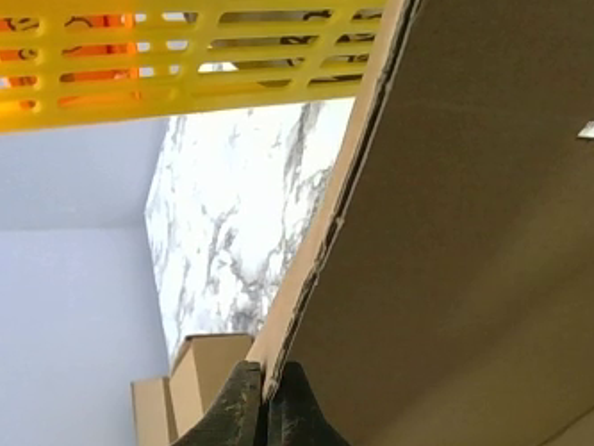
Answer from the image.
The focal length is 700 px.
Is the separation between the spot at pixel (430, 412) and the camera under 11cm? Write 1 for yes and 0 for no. 0
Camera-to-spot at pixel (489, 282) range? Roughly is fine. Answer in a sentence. The scene depth at the spot at pixel (489, 282) is 16cm.
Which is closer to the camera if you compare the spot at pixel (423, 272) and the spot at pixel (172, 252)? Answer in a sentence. Between the spot at pixel (423, 272) and the spot at pixel (172, 252), the one closer to the camera is the spot at pixel (423, 272).
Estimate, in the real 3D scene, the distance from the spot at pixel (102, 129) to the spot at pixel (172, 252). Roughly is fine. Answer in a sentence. The 3D distance between the spot at pixel (102, 129) and the spot at pixel (172, 252) comes to 16cm.
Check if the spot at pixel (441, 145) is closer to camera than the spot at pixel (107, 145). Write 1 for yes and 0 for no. 1
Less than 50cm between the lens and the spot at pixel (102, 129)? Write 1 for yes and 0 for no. 0
